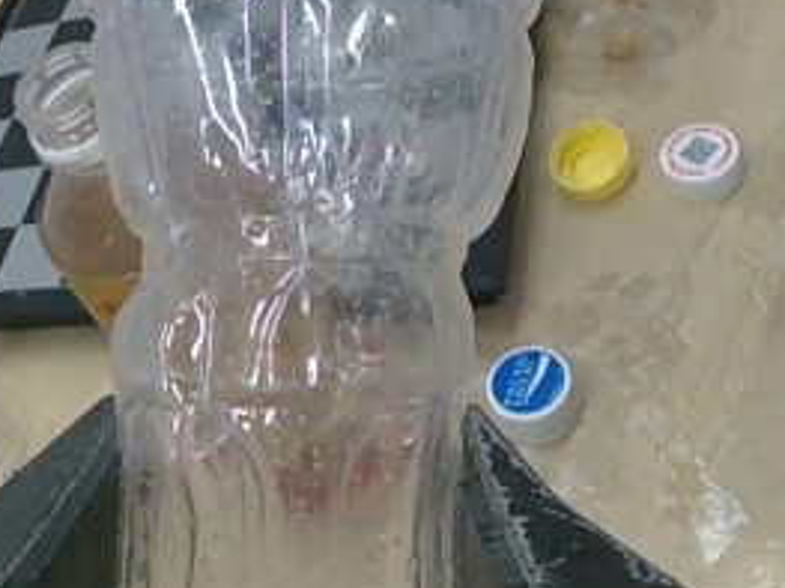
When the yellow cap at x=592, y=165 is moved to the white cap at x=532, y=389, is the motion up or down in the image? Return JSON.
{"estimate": "down"}
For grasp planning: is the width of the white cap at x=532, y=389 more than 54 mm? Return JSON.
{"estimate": false}
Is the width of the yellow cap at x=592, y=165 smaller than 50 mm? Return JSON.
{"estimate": true}
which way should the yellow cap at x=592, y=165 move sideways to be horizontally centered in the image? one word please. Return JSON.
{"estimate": "left"}
